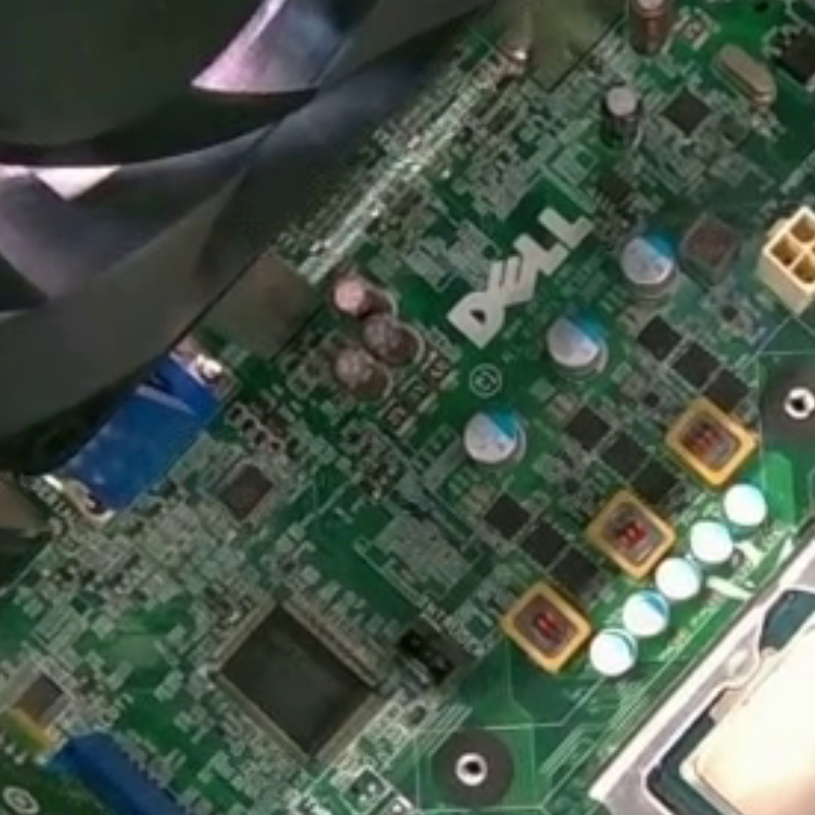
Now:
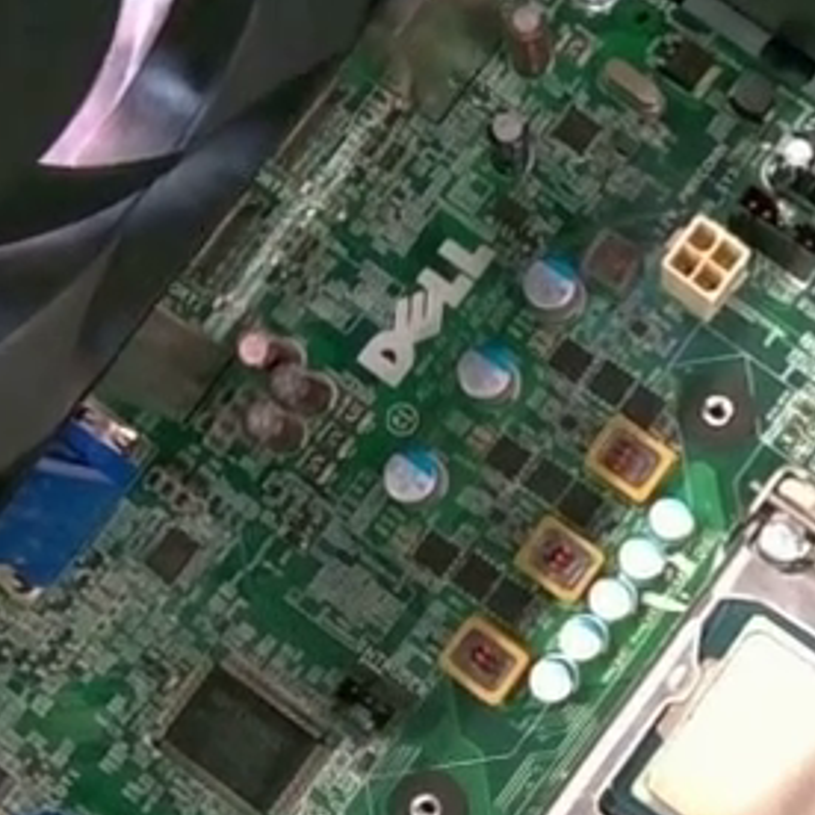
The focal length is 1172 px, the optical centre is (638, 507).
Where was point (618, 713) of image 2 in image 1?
[672, 692]
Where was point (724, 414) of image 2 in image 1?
[806, 408]
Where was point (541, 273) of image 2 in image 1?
[639, 249]
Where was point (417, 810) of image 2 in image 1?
[463, 769]
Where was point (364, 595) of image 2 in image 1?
[431, 550]
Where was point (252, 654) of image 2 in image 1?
[314, 597]
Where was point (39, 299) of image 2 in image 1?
[164, 220]
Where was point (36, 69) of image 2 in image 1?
out of view
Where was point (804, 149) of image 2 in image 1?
out of view
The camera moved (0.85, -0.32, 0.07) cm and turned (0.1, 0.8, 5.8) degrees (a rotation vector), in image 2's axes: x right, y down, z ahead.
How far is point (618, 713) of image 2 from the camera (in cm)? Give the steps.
Match in image 1: (672, 692)
Lens distortion: small
Corrected for the turn = (672, 692) rotated by (-0.1, -0.8, -5.8) degrees = (674, 690)
Parallax in x = 674 − 618 = 56 px
Pixels from centre = 674 − 638 = 36 px
Depth = (focal length × move right − pixels from centre × move ahead) ÷ parallax = (1172 × 0.85 − 36 × 0.07) ÷ 56 = (996.2 − 2.52) ÷ 56 = 993.68 ÷ 56 = 17.7 cm
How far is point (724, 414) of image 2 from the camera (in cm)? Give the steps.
Match in image 1: (806, 408)
Lens distortion: small
Corrected for the turn = (806, 408) rotated by (-0.1, -0.8, -5.8) degrees = (779, 395)
Parallax in x = 779 − 724 = 55 px
Pixels from centre = 779 − 638 = 141 px
Depth = (focal length × move right − pixels from centre × move ahead) ÷ parallax = (1172 × 0.85 − 141 × 0.07) ÷ 55 = (996.2 − 9.87) ÷ 55 = 986.33 ÷ 55 = 17.9 cm
